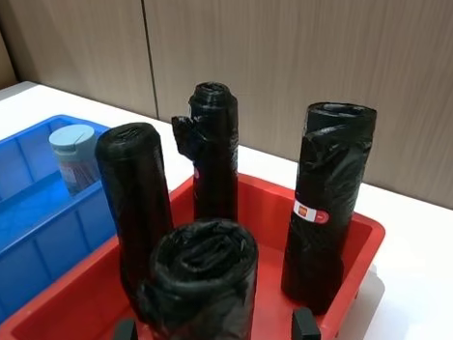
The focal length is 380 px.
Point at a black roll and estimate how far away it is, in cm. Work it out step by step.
Position in the image: (337, 139)
Edges: (294, 202), (352, 212)
Size in pixels = √((352 − 294)² + (212 − 202)²) = 59 px
Physical size ≈ 4.1 cm
Depth = focal length × physical size ÷ size in pixels = 380 × 4.1 ÷ 59 = 26.4 cm
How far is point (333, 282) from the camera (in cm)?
30.3
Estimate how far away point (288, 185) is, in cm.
47.2
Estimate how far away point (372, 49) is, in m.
0.383
